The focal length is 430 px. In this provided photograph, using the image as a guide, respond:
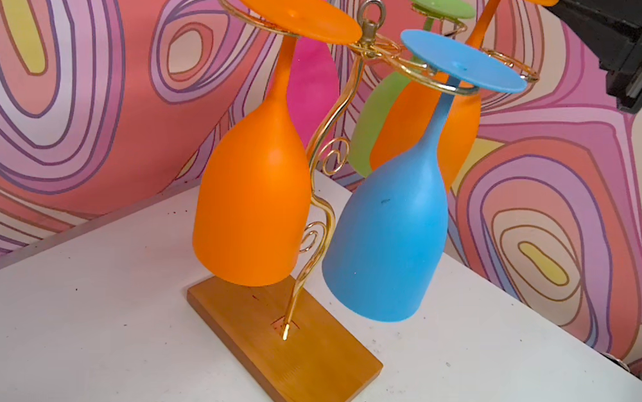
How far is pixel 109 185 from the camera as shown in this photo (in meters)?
0.613

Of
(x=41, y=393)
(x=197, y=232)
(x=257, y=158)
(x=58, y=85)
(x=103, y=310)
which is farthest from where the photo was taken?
(x=58, y=85)

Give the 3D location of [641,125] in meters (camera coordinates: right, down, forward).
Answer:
(0.420, -0.090, 0.559)

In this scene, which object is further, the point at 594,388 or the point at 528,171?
the point at 528,171

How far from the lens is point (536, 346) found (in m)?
0.590

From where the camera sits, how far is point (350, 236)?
0.300 m

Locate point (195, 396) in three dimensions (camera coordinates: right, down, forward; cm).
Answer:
(-12.5, 18.5, 41.9)

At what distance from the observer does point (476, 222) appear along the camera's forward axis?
740 mm

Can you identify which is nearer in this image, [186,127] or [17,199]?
[17,199]

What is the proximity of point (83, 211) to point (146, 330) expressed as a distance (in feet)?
0.702

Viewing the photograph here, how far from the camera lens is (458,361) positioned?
53.5 centimetres

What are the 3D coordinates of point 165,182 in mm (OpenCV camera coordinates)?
(-240, -21, 691)

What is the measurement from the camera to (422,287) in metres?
0.305

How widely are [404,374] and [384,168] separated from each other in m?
0.304

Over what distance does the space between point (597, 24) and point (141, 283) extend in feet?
1.636

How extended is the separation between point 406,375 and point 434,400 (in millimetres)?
42

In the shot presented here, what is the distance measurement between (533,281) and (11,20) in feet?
2.509

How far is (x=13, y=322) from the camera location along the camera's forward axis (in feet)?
1.440

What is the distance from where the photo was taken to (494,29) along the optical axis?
64.0 centimetres

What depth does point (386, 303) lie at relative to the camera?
0.986ft

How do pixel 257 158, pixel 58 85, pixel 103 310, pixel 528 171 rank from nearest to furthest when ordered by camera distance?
pixel 257 158 < pixel 103 310 < pixel 58 85 < pixel 528 171

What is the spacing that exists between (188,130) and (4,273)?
30.6 centimetres
